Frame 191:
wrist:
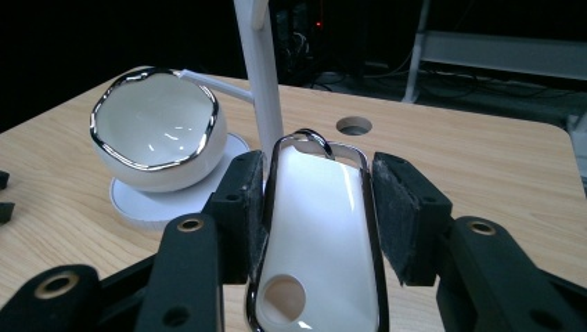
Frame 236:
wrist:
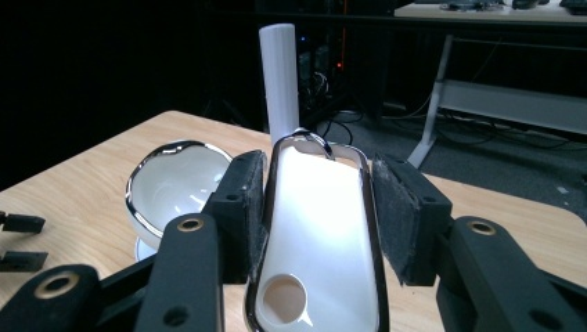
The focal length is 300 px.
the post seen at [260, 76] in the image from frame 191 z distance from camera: 0.2 metres.
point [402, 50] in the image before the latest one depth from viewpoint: 1.9 metres.
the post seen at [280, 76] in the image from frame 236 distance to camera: 0.2 metres.
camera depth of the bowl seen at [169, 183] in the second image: 0.4 metres.
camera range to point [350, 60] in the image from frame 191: 1.9 metres.
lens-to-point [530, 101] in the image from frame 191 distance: 1.6 metres.
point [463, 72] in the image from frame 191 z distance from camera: 1.8 metres.
